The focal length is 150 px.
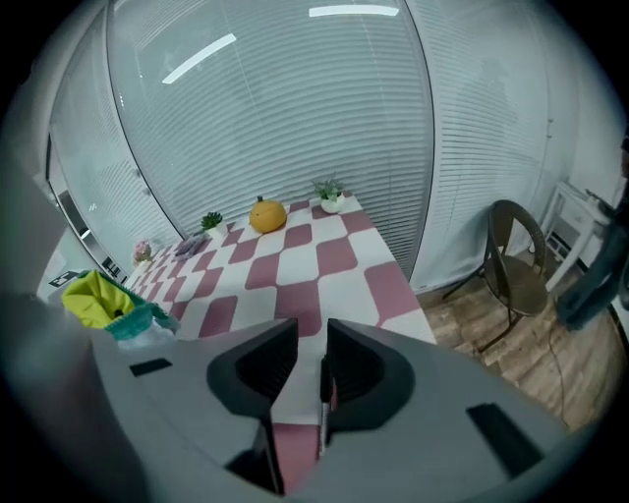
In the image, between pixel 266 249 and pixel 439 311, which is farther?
pixel 439 311

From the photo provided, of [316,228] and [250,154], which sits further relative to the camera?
[250,154]

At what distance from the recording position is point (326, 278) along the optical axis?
0.714 feet

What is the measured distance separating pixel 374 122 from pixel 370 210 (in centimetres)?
29.9

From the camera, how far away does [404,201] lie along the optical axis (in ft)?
1.659

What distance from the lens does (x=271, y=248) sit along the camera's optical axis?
0.313 metres

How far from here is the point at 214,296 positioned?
243mm

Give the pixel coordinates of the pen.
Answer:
(324, 390)

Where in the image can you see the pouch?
(103, 299)

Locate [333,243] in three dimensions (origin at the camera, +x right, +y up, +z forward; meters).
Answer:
(0.033, 0.011, 0.275)

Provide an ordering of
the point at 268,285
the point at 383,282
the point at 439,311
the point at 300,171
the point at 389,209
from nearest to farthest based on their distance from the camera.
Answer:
the point at 383,282
the point at 268,285
the point at 300,171
the point at 389,209
the point at 439,311

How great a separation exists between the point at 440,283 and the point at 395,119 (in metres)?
0.986

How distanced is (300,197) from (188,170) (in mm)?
423

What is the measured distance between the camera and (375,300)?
172 millimetres

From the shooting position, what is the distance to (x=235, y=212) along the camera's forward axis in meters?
0.516

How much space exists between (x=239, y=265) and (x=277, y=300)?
14.4 cm

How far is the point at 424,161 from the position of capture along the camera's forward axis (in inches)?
15.84

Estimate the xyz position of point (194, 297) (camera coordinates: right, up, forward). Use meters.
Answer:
(-0.256, -0.102, 0.253)

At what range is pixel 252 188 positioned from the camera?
1.517 ft
